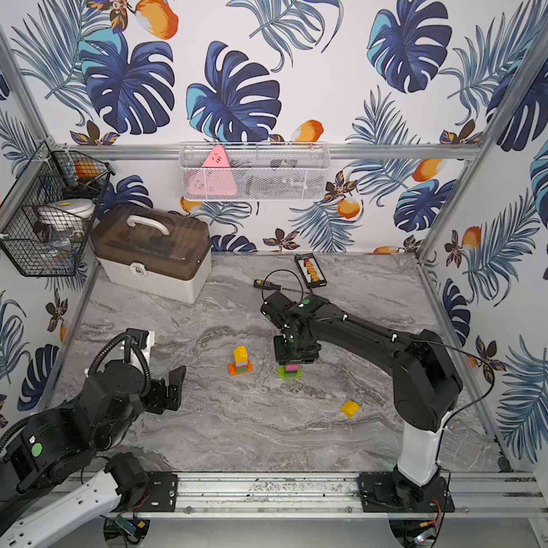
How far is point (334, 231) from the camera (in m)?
1.20
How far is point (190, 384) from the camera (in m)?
0.93
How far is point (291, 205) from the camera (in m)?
1.12
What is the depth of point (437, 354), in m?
0.51
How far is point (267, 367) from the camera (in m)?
0.95
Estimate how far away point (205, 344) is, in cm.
100.3
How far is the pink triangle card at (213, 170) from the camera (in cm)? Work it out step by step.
Real span ≈ 12.6 cm
Edge pixels: (213, 146), (213, 195)
Span in pixels = 195 - 146 = 49 px
Focal length ≈ 340 px
Distance from the camera = focal length * real span / span in pixels = 340 * 12.6 / 49 = 87.4 cm
